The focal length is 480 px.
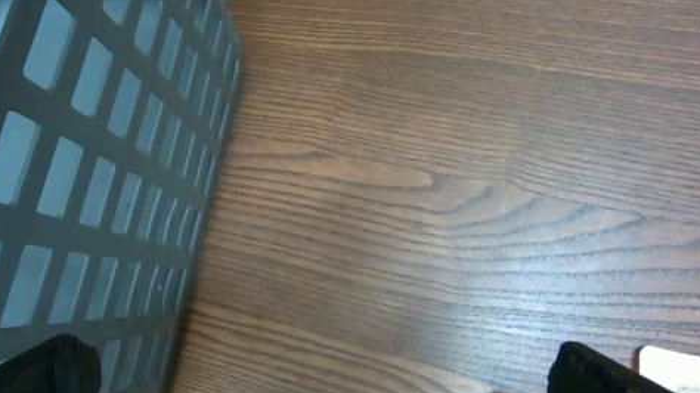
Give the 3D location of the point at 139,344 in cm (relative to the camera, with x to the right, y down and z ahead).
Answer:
(-11.1, 7.9, 24.6)

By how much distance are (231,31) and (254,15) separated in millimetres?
70

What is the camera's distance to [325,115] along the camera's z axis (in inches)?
13.73

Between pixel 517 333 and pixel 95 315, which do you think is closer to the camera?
pixel 95 315

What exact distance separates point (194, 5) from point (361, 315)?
21.1 centimetres

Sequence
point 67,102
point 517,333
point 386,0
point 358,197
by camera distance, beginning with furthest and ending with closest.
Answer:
point 386,0 > point 358,197 > point 517,333 > point 67,102

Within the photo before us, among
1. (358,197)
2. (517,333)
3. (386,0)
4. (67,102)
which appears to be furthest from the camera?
(386,0)

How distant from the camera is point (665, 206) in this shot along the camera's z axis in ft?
1.02

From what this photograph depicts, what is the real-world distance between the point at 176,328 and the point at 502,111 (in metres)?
0.26

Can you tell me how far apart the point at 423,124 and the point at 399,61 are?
52 millimetres

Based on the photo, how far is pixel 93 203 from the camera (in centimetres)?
18.6

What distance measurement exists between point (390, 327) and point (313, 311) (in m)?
0.05

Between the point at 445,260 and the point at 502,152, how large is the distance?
0.08 meters

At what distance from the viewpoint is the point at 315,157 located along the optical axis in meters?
0.34

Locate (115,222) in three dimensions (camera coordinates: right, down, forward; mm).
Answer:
(-104, 11, 205)

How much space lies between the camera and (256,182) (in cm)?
34.2

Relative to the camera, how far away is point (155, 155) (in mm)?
234

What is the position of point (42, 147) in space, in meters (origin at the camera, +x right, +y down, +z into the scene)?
(-0.101, -0.016, 0.149)

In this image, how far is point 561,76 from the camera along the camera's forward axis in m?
0.34

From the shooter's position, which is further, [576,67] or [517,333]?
[576,67]

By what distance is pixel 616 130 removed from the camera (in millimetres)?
325

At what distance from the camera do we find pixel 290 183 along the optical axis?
1.114ft
